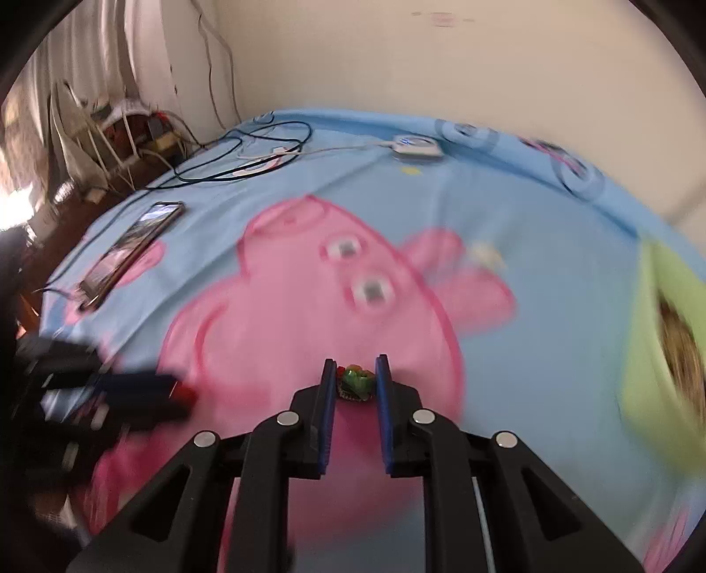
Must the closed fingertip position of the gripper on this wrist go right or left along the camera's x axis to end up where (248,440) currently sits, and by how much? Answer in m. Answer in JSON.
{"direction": "left", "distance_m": 0.032}

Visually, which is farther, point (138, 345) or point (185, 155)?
point (185, 155)

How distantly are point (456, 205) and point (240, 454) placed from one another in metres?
0.236

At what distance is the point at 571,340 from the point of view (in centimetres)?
12.5

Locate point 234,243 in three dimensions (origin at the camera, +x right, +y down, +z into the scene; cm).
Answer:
(-10.0, -4.8, 20.6)

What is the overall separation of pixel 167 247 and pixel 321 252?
16.6cm

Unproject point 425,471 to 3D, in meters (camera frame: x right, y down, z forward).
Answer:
(0.019, 0.047, 0.062)

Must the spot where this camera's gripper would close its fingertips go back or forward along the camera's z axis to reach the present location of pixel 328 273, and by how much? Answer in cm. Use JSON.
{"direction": "forward", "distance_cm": 4.5}

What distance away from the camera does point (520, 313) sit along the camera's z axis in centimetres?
14.1

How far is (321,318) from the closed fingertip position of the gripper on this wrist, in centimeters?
4.0

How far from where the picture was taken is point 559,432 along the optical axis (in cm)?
9.3

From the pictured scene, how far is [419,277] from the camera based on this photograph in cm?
16.6

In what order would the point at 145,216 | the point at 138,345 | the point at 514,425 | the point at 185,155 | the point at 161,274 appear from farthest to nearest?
1. the point at 185,155
2. the point at 145,216
3. the point at 161,274
4. the point at 138,345
5. the point at 514,425

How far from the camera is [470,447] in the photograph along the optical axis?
6.5cm

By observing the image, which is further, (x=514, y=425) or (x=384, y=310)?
(x=384, y=310)

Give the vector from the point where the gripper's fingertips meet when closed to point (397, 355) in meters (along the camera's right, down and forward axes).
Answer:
(0.020, -0.010, 0.004)

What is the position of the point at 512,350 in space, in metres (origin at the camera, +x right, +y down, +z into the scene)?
(0.084, 0.027, 0.127)

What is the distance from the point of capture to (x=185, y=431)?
110 millimetres

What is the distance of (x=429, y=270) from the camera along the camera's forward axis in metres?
0.169

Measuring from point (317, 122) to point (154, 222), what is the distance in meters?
0.330

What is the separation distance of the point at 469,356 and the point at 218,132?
740 mm

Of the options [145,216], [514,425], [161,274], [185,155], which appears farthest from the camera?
[185,155]

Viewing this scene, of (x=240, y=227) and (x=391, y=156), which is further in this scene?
(x=391, y=156)

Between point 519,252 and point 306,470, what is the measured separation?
19.6 centimetres

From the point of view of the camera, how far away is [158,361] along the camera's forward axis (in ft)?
0.453

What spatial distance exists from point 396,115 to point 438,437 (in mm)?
415

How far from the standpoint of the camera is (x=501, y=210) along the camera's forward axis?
21.3cm
